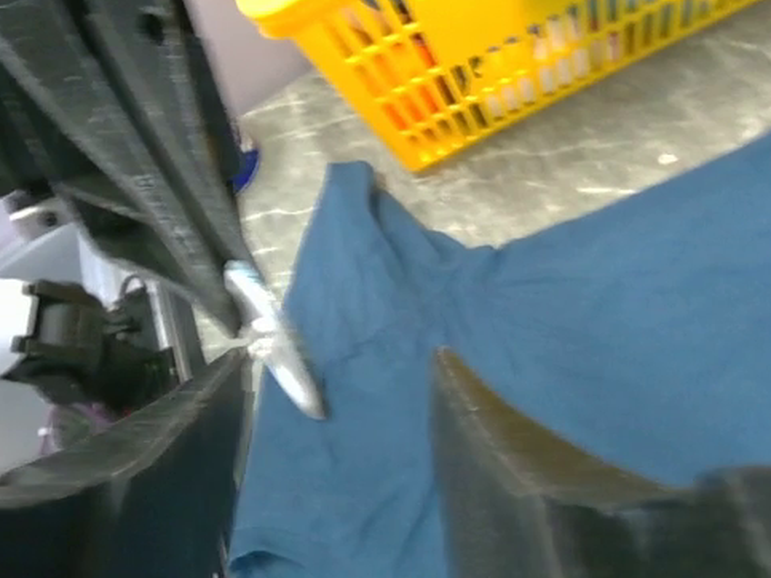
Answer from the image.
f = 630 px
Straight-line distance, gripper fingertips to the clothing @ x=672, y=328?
~0.362 metres

